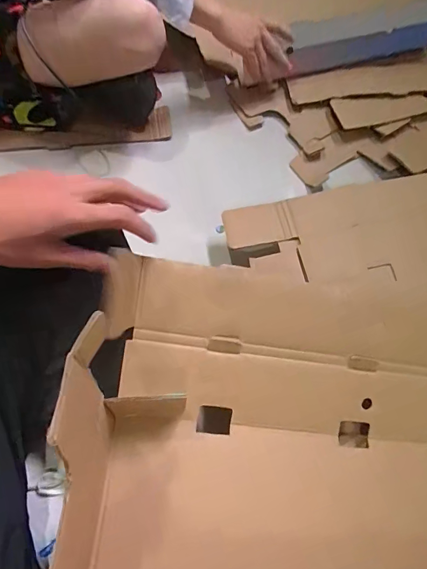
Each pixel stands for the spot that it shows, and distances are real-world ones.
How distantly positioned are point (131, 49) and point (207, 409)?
22.63 inches

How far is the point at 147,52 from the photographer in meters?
0.68

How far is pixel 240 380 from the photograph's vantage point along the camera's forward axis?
454 mm

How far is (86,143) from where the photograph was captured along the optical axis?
811 mm

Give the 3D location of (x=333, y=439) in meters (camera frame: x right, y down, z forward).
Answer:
(0.146, 0.190, 0.459)

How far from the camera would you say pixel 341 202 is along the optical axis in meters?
0.66

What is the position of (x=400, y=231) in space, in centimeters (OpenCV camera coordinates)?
(30.4, -8.3, 63.8)

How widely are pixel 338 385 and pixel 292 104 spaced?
0.62 metres

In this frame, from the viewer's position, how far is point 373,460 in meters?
0.45

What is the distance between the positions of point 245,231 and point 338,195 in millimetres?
168

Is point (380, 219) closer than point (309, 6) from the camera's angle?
Yes

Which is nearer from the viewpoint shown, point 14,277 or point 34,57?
point 14,277

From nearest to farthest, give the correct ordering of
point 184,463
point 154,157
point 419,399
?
point 184,463, point 419,399, point 154,157

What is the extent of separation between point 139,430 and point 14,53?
25.51 inches

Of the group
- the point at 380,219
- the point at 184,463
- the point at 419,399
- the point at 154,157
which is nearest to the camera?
the point at 184,463

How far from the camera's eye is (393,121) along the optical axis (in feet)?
2.72

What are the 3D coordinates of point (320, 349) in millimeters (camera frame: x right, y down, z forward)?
(130, 80, 468)

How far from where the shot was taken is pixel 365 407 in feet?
1.54

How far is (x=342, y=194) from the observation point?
2.215 ft

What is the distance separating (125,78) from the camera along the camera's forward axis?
728 mm

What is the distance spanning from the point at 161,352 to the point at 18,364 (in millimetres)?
153

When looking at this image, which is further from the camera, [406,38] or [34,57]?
[406,38]

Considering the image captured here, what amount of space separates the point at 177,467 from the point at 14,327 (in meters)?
0.23
